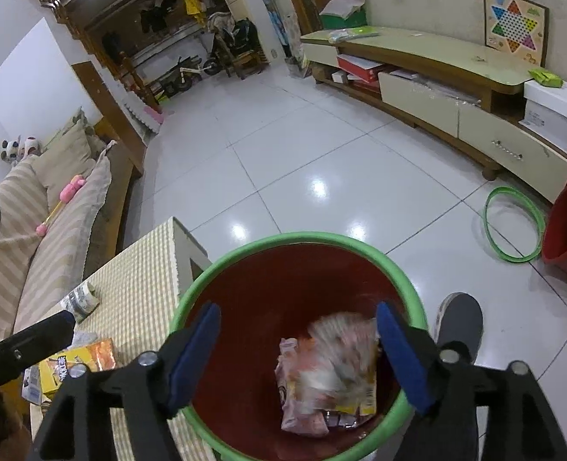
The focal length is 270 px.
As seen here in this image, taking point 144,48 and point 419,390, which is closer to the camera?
point 419,390

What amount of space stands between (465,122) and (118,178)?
185.2 centimetres

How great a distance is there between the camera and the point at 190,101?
297.5cm

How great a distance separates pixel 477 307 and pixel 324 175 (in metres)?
0.778

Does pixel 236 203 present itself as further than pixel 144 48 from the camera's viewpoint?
No

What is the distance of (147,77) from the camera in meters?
3.550

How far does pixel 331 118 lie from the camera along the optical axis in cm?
138.7

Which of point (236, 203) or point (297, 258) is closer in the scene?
point (297, 258)

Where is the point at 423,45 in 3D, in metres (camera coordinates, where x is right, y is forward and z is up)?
(0.573, 0.806, 0.789)

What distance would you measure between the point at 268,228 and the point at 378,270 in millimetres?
786

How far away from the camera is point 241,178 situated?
129.7 centimetres

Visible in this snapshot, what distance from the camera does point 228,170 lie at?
4.575 ft

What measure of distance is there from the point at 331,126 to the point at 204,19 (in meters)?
3.716

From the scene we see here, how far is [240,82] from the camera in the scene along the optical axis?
2647mm

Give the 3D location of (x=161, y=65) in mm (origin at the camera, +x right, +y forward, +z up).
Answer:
(-2117, 3534, 2788)

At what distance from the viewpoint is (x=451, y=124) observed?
2.693 feet

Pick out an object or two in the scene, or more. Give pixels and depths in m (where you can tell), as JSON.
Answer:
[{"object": "blurred wrapper", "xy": [344, 340]}, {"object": "long TV cabinet", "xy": [430, 94], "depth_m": 0.826}, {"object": "green hoop", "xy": [491, 232]}, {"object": "sofa", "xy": [20, 224]}]

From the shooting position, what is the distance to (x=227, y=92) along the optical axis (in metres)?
2.541
